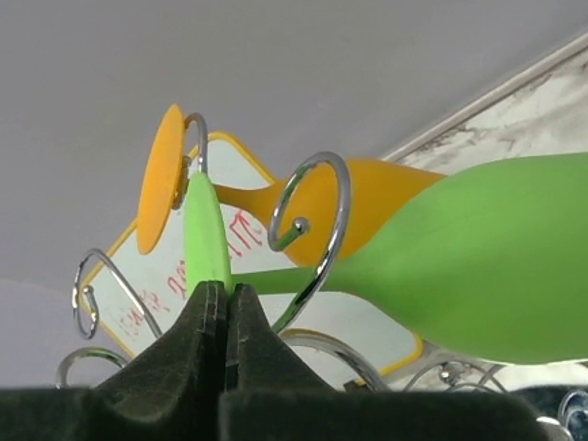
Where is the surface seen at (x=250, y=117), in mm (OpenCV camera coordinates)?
(-47, -111, 572)

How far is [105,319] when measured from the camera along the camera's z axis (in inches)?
25.99

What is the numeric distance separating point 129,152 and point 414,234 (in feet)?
1.637

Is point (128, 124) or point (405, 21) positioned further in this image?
point (128, 124)

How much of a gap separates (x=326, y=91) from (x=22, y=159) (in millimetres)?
365

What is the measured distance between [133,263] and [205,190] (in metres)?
0.458

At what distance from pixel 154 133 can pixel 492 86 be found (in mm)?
358

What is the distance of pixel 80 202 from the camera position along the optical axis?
709 millimetres

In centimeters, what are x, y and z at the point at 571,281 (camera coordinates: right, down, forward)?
(8.5, 1.9, 16.9)

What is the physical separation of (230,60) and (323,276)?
0.368 m

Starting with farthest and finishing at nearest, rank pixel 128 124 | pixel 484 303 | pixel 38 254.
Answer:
pixel 38 254
pixel 128 124
pixel 484 303

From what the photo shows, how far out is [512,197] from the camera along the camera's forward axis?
0.177 m

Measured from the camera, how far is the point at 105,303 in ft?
2.115

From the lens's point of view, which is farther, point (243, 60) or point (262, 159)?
point (262, 159)

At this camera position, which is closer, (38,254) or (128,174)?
(128,174)

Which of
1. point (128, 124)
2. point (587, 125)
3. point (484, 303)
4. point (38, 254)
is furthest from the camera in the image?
point (38, 254)

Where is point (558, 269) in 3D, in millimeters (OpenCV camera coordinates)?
(81, 15, 169)

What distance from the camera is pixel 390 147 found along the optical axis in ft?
2.094

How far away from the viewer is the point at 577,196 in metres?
0.177

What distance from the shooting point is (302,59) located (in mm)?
502

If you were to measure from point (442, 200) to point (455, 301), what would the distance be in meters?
0.034

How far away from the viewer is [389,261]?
17.9cm

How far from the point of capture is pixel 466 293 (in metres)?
0.172
